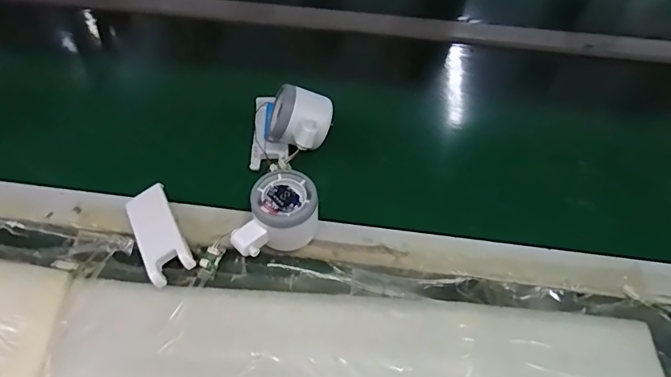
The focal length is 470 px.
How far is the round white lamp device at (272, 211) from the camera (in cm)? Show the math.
Edge pixels: (231, 233), (316, 232)
Real span: about 7.7 cm
Apparent span = sqrt((316 - 231)^2 + (233 - 232)^2) = 85 px
Depth = focal length * real span / apparent span = 470 * 7.7 / 85 = 42.6 cm
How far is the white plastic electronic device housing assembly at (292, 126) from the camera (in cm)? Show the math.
Edge pixels: (284, 84), (284, 162)
Real span: about 8.3 cm
Apparent span = 162 - 84 = 78 px
Depth = focal length * real span / apparent span = 470 * 8.3 / 78 = 50.0 cm
